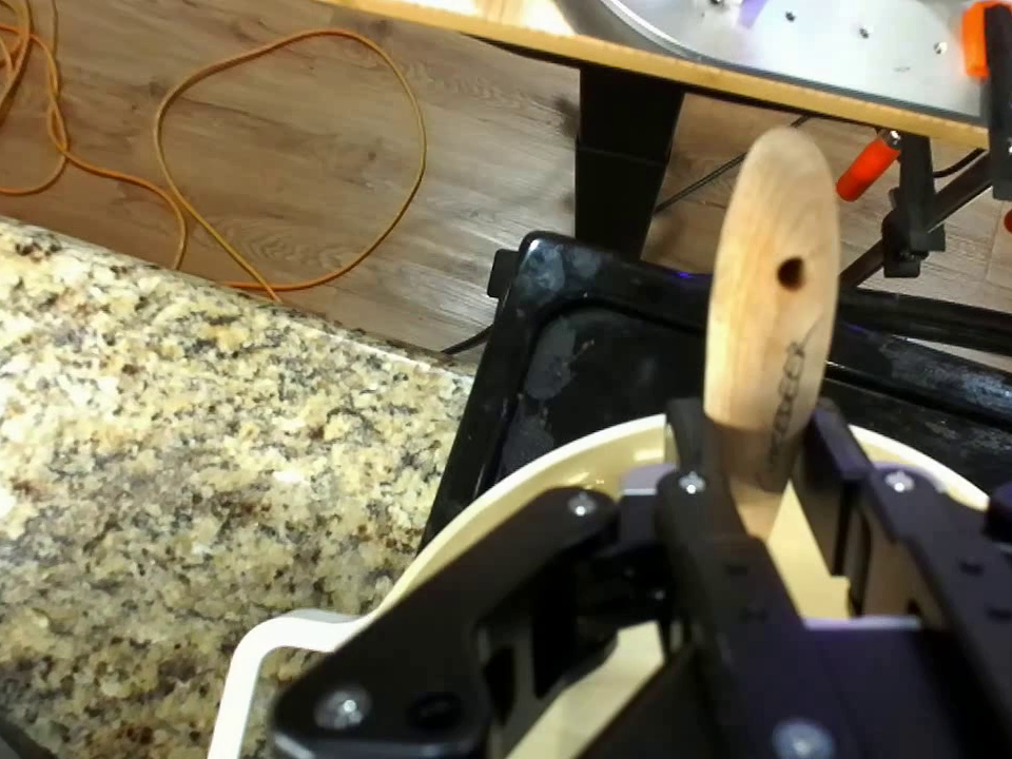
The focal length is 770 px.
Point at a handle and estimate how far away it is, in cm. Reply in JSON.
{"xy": [774, 286], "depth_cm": 14.0}
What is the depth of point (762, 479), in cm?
16.1
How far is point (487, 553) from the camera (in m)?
0.11
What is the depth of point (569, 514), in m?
0.12
